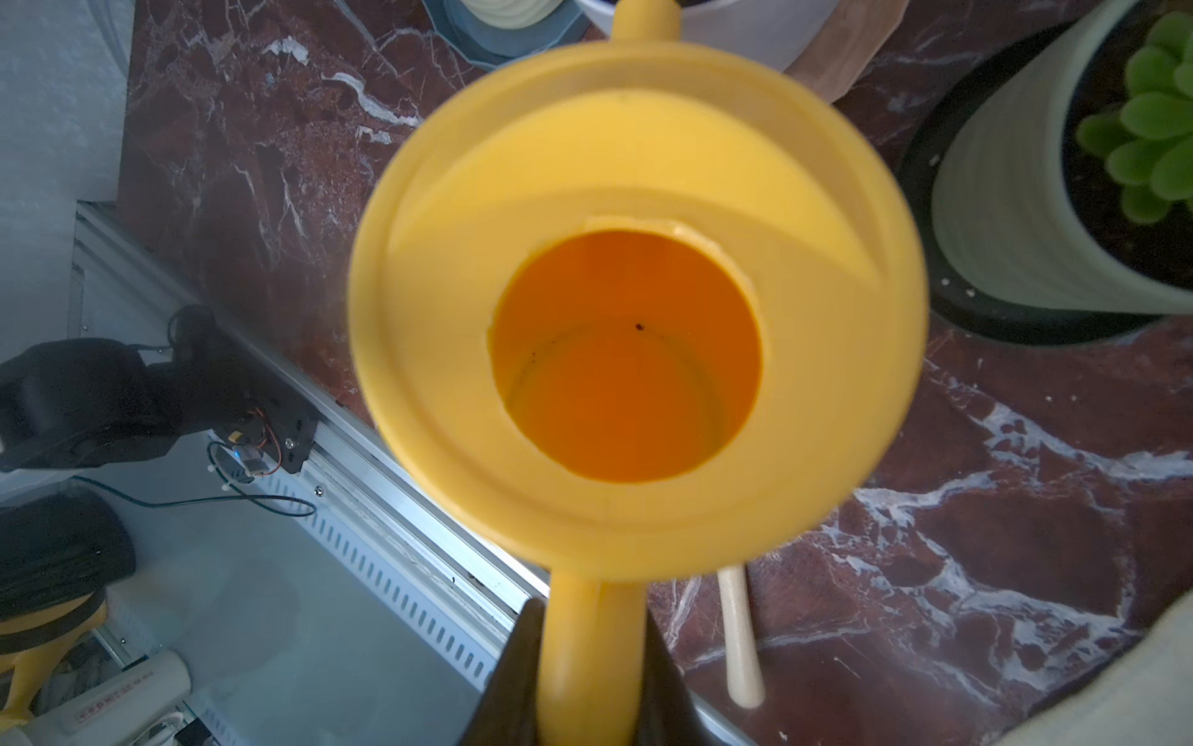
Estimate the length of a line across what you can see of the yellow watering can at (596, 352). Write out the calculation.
Actual span ≈ 8.7 cm
Edges: (453, 513), (821, 102)
Span in the image = sqrt((821 - 453)^2 + (513 - 102)^2) = 552 px
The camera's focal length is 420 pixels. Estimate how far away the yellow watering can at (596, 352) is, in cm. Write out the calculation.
Depth = focal length * actual span / span in the image = 420 * 8.7 / 552 = 6.6 cm
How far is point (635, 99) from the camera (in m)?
0.068
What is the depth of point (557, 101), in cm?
7.1
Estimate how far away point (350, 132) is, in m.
0.336
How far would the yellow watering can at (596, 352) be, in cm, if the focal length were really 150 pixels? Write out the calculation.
Depth = focal length * actual span / span in the image = 150 * 8.7 / 552 = 2.4 cm
